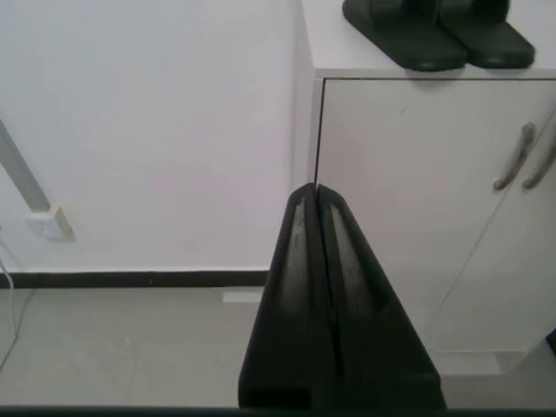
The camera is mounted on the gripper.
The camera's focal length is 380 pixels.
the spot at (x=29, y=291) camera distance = 113.7 cm
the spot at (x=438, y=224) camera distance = 56.2 cm
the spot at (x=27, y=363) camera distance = 100.1 cm
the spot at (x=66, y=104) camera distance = 74.4 cm
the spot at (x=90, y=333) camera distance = 106.0 cm
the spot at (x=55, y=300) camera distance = 112.0 cm
